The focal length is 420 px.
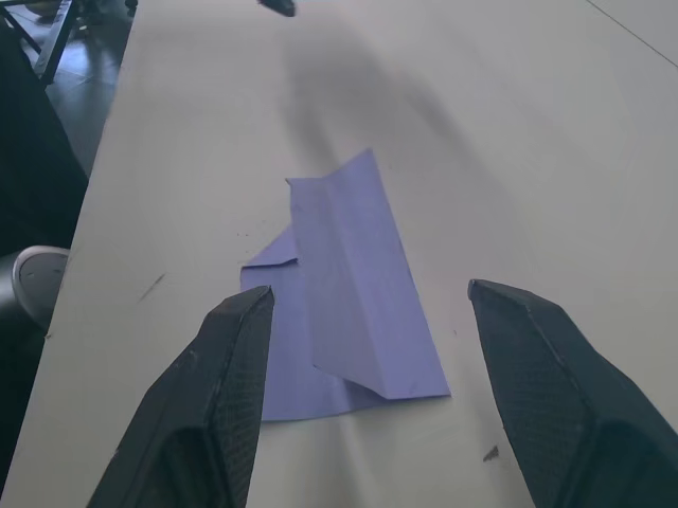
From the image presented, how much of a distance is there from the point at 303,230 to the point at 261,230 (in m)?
0.018

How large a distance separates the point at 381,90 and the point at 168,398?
225 millimetres

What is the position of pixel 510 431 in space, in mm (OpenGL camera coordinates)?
(33, -35, -80)

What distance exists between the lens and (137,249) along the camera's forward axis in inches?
6.99

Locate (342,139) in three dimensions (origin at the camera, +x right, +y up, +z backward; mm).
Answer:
(2, 59, -220)

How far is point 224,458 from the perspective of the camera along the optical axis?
0.199ft

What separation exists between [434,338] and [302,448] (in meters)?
0.058

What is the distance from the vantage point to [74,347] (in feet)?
0.502

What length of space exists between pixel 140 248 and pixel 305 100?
12.6cm

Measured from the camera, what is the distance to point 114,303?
0.536 feet

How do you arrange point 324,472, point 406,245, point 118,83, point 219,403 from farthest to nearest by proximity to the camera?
point 118,83, point 406,245, point 324,472, point 219,403

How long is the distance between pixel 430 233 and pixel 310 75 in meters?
0.138

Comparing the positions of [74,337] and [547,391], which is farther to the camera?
[74,337]

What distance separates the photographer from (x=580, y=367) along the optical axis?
0.208 feet

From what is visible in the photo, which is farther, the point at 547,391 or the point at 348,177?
the point at 348,177

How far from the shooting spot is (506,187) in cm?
19.5

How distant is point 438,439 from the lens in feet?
0.426

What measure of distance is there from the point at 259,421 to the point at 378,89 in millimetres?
214

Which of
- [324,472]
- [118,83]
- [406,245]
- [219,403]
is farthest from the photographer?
[118,83]

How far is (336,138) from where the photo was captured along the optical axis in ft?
0.724

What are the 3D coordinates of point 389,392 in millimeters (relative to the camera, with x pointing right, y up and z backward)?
(17, -47, -138)

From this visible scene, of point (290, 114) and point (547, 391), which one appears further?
point (290, 114)

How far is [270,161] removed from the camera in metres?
0.209
